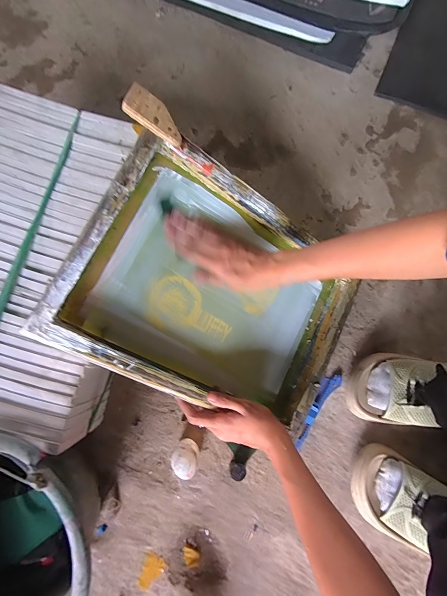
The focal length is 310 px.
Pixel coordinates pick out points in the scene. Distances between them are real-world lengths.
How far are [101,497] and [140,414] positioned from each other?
12.3 cm

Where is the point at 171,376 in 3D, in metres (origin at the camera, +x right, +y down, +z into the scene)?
(-0.064, 0.097, 0.378)

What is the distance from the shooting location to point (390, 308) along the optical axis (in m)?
0.53

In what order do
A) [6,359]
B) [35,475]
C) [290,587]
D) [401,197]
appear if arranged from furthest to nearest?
[401,197], [290,587], [6,359], [35,475]

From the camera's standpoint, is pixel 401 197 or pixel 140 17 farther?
pixel 140 17

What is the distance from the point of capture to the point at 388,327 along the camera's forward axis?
0.52 m

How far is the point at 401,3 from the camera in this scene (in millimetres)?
575

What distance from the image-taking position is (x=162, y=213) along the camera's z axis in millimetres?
407

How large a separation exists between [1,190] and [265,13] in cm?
58.7

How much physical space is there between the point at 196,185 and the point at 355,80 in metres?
0.46

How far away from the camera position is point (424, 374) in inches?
17.50

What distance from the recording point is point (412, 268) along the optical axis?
31.1 cm

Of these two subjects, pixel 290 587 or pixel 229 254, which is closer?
pixel 229 254

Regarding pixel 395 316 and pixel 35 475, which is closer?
pixel 35 475

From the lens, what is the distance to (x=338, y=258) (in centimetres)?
34.3

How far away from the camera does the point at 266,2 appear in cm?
58.6

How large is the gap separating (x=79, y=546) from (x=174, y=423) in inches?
7.57

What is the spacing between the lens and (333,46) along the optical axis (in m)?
0.60

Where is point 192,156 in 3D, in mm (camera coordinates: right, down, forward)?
(-39, -178, 385)

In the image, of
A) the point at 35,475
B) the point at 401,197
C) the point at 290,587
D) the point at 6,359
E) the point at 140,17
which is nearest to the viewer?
the point at 35,475

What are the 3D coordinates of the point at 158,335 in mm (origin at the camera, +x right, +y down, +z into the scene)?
(-85, 49, 402)

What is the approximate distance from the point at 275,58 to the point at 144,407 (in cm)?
71.4

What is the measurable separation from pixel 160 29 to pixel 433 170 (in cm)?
61.9
